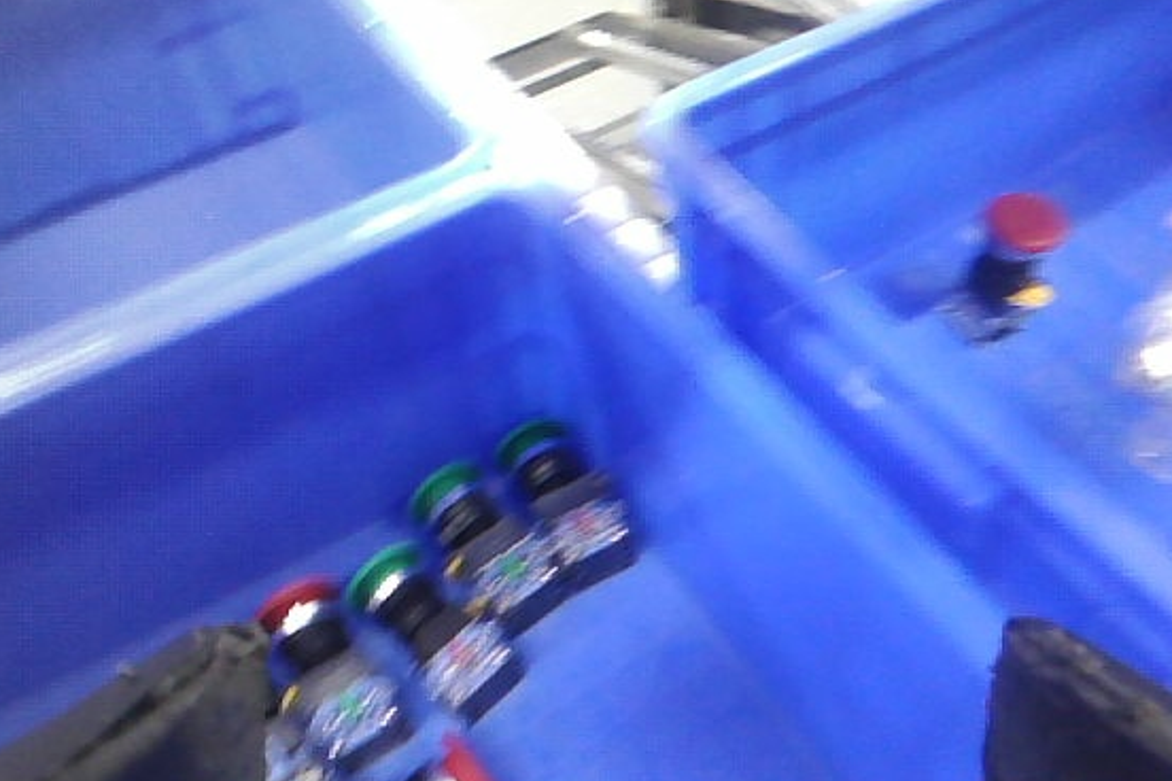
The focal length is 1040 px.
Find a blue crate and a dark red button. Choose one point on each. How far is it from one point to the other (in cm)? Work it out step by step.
Blue crate: pixel (835, 164), depth ≈ 50.1 cm
Dark red button: pixel (1028, 223), depth ≈ 49.7 cm
Gap in the image plane ≈ 9.5 cm
Depth gap = 50.1 - 49.7 = 0.4 cm
Straight-line distance = √(gap in the image plane² + depth gap²) = √(9.5² + 0.4²) = 9.5 cm
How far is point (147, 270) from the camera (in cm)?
61.1
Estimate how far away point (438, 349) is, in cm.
43.7
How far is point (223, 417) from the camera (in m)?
0.396
